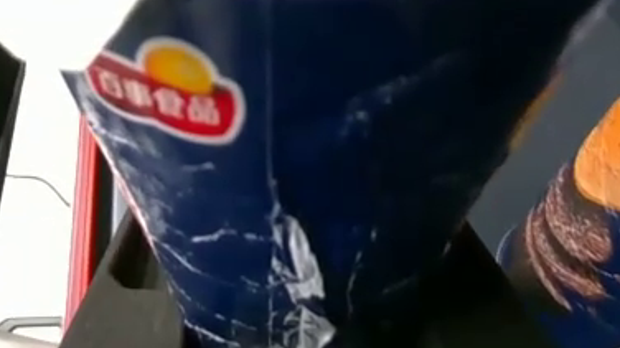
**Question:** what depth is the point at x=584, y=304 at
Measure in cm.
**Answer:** Maybe 19.5 centimeters.

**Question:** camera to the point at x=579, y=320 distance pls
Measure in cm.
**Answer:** Depth: 20.2 centimeters.

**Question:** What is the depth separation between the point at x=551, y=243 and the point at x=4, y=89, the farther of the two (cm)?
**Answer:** Looks like 25.9 centimeters.

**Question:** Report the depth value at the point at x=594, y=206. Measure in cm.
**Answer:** Roughly 18.2 centimeters from the viewpoint.

